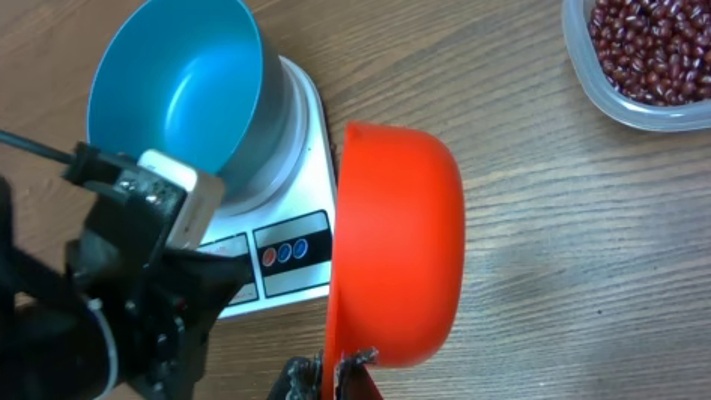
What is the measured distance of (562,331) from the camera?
0.31 meters

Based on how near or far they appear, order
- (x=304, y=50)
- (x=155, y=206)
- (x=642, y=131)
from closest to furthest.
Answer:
(x=155, y=206), (x=642, y=131), (x=304, y=50)

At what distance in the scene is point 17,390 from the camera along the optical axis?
188 millimetres

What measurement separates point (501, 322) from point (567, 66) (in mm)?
180

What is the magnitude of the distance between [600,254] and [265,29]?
34.0 centimetres

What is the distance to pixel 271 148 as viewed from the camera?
1.170ft

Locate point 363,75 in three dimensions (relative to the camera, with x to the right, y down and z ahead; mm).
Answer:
(6, -102, 403)

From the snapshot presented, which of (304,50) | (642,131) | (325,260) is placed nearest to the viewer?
(642,131)

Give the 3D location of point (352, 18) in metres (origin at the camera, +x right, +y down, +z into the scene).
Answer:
(-0.003, -0.155, 0.418)

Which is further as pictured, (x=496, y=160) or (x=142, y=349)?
(x=496, y=160)

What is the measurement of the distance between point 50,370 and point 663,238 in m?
0.33

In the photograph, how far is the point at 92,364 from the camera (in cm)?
21.5

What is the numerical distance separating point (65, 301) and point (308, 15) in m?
0.32

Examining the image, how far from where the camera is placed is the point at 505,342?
12.65 inches

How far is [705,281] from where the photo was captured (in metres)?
0.28

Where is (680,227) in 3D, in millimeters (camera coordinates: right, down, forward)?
(193, 17, 295)

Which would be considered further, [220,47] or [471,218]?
[220,47]

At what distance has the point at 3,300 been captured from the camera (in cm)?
17.0

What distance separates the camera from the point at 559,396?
303 millimetres

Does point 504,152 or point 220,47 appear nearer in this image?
point 504,152

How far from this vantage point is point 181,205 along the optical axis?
229mm

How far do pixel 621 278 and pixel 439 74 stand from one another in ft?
0.62

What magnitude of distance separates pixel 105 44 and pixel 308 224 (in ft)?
1.19
